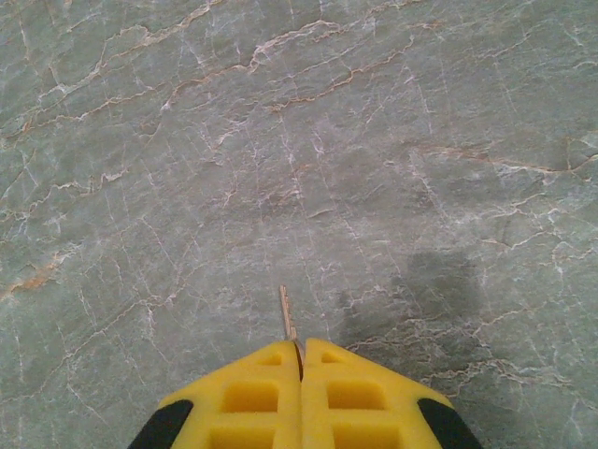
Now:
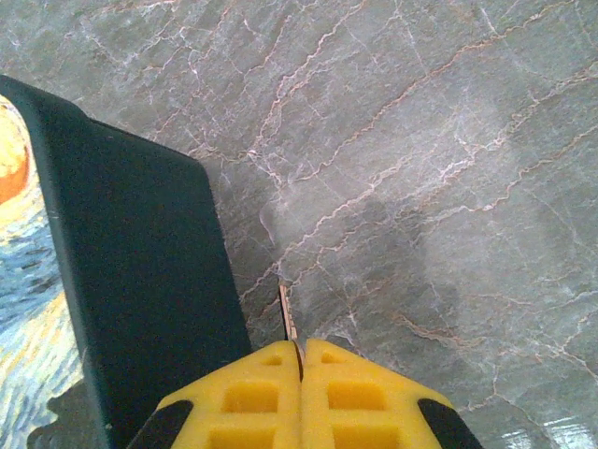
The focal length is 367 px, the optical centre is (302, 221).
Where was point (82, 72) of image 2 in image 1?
[396, 211]
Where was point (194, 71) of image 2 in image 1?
[559, 269]
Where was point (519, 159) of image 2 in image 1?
out of view
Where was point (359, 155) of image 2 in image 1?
out of view
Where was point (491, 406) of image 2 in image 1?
out of view
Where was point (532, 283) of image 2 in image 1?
out of view
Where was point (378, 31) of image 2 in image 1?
out of view
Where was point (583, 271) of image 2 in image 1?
out of view
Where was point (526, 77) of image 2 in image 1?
out of view
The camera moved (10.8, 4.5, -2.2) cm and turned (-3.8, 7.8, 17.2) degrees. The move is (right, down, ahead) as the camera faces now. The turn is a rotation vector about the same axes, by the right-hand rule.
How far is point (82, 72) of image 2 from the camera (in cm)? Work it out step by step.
Match in image 1: (396, 211)
Lens distortion: small
With the camera's turn undone = (396, 211) rotated by (3.8, -7.8, -17.2) degrees = (335, 168)
Parallax in x = 335 - 82 = 253 px
Pixels from centre = 335 - 302 = 33 px
Depth = (focal length * move right - pixels from centre * move ahead) / parallax = (367 * 10.8 - 33 * (-2.2)) / 253 = (3963.6 - (-72.6)) / 253 = 4036.2 / 253 = 16.0 cm
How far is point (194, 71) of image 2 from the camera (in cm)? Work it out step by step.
Match in image 1: (559, 269)
Lens distortion: small
With the camera's turn undone = (559, 269) rotated by (3.8, -7.8, -17.2) degrees = (490, 177)
Parallax in x = 490 - 194 = 296 px
Pixels from centre = 490 - 302 = 188 px
Depth = (focal length * move right - pixels from centre * move ahead) / parallax = (367 * 10.8 - 188 * (-2.2)) / 296 = (3963.6 - (-413.6)) / 296 = 4377.2 / 296 = 14.8 cm
